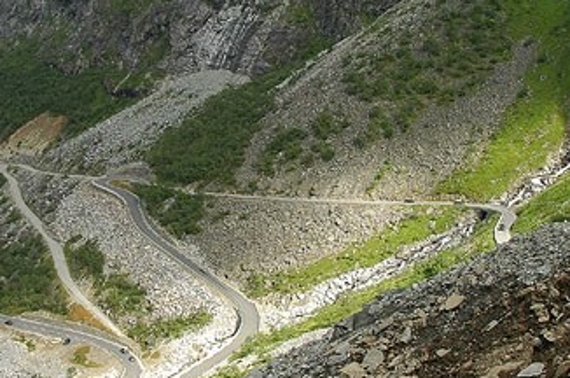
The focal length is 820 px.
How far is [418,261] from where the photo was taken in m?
51.0

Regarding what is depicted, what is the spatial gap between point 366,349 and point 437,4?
63.6 metres

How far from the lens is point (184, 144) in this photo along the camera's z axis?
251 ft

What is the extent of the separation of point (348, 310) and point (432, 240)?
38.6 feet

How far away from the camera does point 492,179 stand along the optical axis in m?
59.4

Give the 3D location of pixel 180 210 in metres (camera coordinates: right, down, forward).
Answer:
(-8.43, 1.75, 66.09)

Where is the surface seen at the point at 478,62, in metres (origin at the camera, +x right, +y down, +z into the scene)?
(16.41, -10.82, 69.96)

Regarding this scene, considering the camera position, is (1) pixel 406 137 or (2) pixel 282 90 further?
(2) pixel 282 90

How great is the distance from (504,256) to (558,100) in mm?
48102

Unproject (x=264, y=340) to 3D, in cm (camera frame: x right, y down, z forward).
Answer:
(-115, 845, 4645)

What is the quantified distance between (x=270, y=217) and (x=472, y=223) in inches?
599

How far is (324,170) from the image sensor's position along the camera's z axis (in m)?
64.2

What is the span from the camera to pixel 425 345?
55.6ft

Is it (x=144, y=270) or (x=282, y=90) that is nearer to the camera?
(x=144, y=270)

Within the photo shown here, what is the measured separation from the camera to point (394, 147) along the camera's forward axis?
64282mm

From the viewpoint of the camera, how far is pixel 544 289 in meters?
16.4

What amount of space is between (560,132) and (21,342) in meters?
41.9

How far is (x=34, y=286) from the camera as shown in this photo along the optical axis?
6506cm

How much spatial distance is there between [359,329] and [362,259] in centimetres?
3260

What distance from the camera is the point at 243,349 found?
4659 cm

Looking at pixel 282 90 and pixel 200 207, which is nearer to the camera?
pixel 200 207
